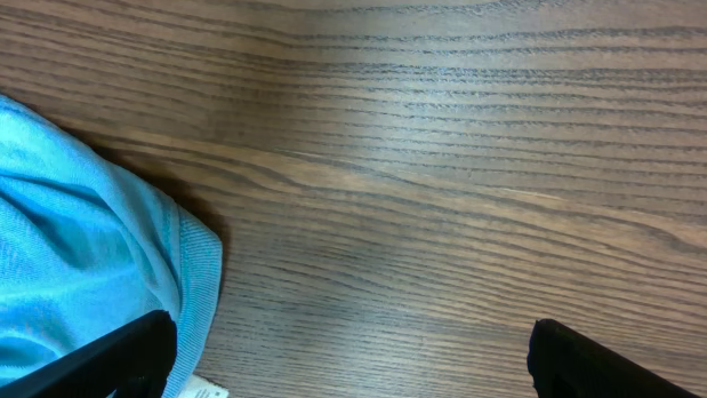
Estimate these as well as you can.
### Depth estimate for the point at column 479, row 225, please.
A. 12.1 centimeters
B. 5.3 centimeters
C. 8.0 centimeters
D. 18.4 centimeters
D.

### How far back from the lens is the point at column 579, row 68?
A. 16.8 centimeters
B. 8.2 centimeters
A.

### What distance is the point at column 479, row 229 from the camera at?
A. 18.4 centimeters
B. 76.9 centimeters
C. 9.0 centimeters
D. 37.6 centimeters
A.

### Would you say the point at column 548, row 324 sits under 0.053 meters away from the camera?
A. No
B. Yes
A.

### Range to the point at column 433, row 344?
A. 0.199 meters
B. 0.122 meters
A.

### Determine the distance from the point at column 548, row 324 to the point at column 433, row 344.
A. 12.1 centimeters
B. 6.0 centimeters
A.

